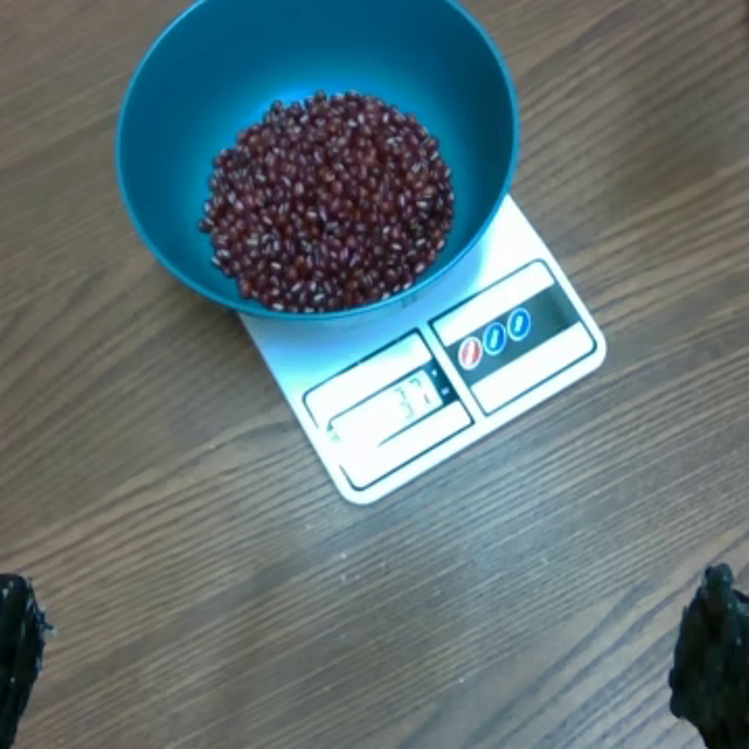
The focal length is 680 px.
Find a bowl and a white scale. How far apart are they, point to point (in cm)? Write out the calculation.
Bowl: at (244, 53), depth ~ 32.4 cm
White scale: at (404, 381), depth ~ 33.5 cm
Offset across the image ~ 17.6 cm
Depth offset = 33.5 - 32.4 = 1.1 cm
Total distance = sqrt(offset across the image**2 + depth offset**2) = sqrt(17.6**2 + 1.1**2) = 17.6 cm
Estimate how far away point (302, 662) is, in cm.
32.4
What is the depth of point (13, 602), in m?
0.09
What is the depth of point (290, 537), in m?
0.34
